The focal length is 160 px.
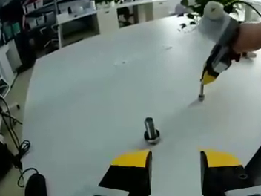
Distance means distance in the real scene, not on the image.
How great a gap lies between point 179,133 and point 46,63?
902mm

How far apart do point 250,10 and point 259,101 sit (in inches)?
37.97

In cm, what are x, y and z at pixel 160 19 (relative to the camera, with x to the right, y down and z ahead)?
(23.8, -68.7, 124.8)

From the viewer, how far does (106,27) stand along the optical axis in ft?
9.577

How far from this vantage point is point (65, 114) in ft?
1.564

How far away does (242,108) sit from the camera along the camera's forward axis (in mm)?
345

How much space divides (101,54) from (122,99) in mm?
424

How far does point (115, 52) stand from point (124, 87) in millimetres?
329

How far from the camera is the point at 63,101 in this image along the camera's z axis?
53.4 cm

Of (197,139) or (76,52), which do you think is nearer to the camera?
(197,139)

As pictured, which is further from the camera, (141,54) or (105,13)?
(105,13)

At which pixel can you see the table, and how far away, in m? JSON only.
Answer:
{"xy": [95, 87], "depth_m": 0.564}

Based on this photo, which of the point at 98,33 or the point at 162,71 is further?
the point at 98,33

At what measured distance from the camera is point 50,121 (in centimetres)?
46.1

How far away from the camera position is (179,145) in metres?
0.318

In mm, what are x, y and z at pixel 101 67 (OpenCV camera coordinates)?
(-133, -131, 680)

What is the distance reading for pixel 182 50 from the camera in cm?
67.9

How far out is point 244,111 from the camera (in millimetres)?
335
